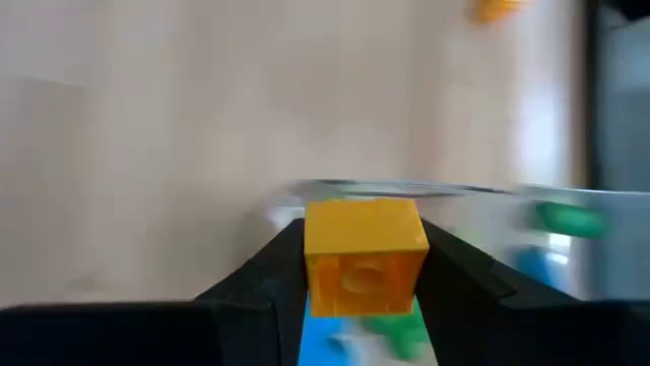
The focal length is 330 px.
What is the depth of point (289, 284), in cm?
7.2
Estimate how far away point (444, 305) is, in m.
0.078
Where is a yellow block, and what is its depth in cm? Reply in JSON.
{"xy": [367, 244], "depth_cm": 8.5}
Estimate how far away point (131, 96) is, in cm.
22.2
